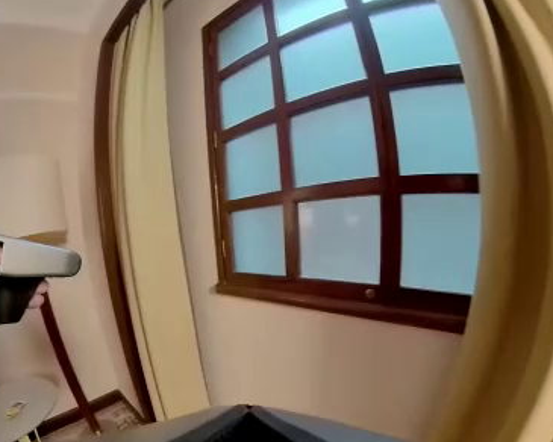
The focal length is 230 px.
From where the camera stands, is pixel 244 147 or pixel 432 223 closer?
pixel 432 223

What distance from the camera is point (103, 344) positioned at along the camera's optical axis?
1.053m

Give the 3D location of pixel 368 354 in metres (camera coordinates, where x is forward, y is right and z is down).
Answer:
(0.511, 0.253, 0.334)

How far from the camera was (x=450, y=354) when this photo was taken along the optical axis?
1.324ft

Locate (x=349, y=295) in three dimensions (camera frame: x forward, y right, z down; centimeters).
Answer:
(56.4, 19.3, 18.7)

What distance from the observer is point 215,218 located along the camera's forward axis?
0.834 m

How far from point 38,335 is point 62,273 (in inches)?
53.86

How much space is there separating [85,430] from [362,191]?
188.2cm

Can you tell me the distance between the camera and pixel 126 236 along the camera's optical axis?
0.687 m

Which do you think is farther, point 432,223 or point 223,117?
point 223,117

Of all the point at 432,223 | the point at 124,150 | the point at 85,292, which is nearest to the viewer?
the point at 432,223

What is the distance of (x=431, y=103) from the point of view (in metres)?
0.474

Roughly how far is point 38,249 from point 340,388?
73.5 cm

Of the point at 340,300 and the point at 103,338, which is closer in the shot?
the point at 340,300

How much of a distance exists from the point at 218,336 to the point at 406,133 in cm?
92.7

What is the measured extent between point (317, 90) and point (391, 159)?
0.282 metres

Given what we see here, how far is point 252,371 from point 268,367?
0.098 metres

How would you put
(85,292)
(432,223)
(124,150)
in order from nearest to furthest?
(432,223)
(124,150)
(85,292)

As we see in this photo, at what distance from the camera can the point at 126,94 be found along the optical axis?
696mm

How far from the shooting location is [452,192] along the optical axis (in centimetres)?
45.2

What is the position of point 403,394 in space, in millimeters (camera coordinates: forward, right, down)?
(445, 349, 420)

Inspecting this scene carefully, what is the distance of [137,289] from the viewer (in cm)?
65.9

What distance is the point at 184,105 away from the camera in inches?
36.96
